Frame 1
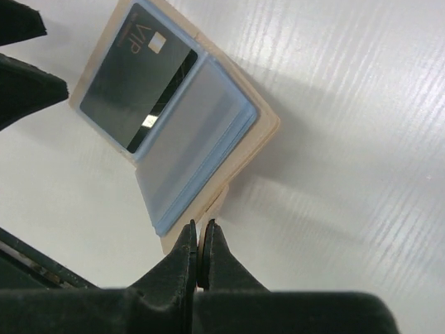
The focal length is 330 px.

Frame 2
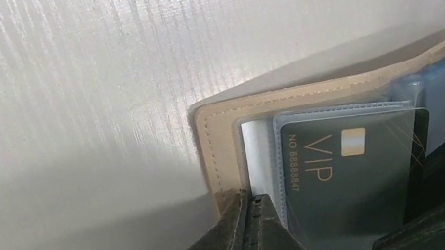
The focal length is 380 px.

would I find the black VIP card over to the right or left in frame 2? right
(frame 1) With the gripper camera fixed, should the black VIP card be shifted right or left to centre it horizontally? right
